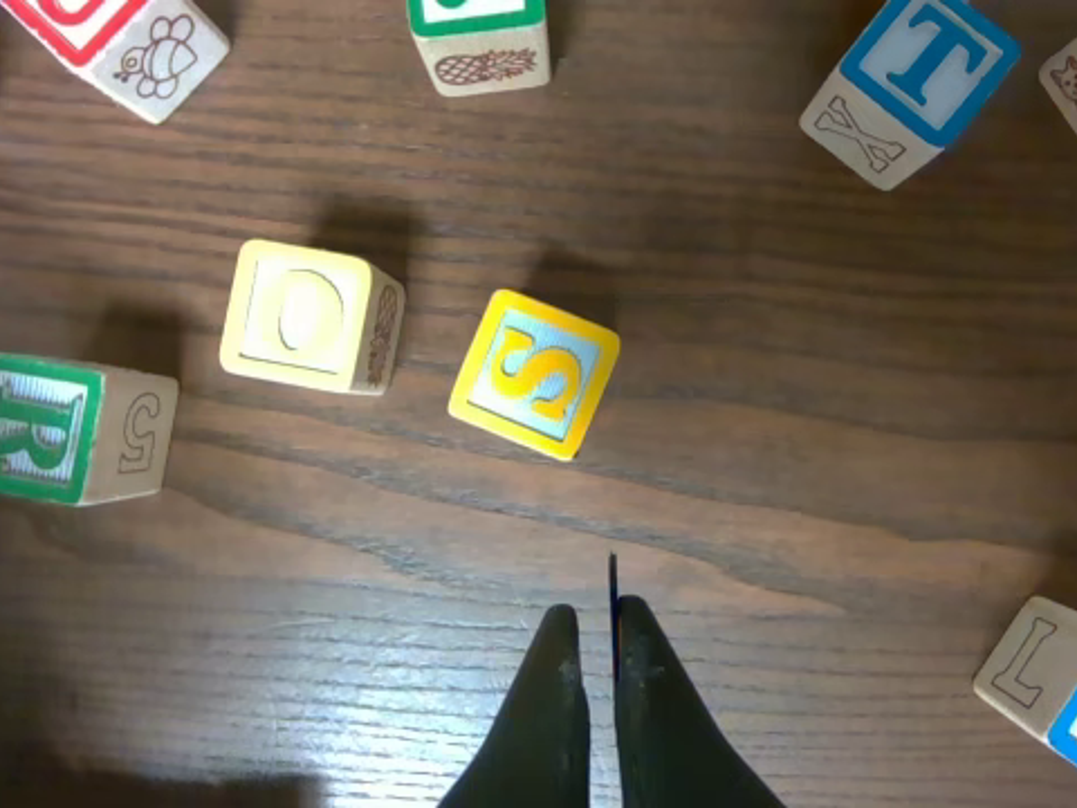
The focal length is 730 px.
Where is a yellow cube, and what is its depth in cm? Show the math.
Position in the image: (319, 304)
Opposite edges: (230, 303), (398, 335)
Apparent size = sqrt((398 - 230)^2 + (335 - 303)^2) = 171 px
Actual size ≈ 3.8 cm
Depth = focal length * actual size / apparent size = 730 * 3.8 / 171 = 16.2 cm
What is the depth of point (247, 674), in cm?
18.6
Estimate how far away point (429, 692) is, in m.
0.18
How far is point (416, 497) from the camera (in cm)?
18.6
